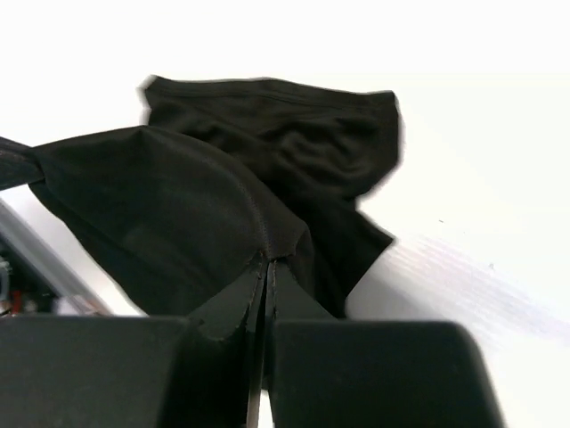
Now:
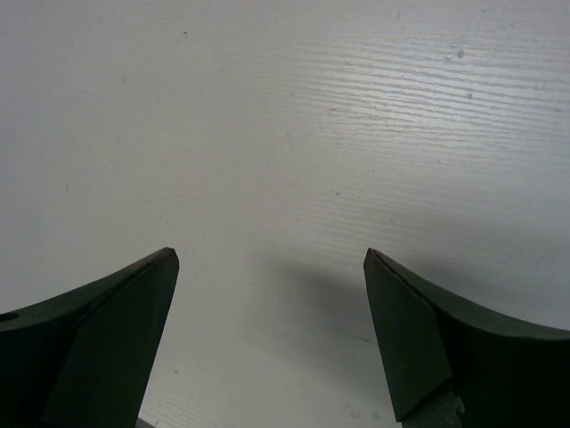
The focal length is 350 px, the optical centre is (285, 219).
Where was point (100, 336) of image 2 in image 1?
on the gripper
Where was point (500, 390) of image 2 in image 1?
on the gripper
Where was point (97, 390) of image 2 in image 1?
on the gripper
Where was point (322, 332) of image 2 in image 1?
hidden
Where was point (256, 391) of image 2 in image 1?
hidden
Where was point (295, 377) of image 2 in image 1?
hidden
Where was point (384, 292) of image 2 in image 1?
on the gripper
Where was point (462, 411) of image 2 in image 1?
on the gripper
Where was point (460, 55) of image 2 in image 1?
out of view
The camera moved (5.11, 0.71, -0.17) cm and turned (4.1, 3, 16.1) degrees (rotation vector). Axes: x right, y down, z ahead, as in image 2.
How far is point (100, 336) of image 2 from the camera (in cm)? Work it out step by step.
In image 1: it moves with the camera, so can't triangulate
Depth ≈ 8.8 cm
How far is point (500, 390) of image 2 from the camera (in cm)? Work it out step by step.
In image 1: it moves with the camera, so can't triangulate
Depth ≈ 6.0 cm
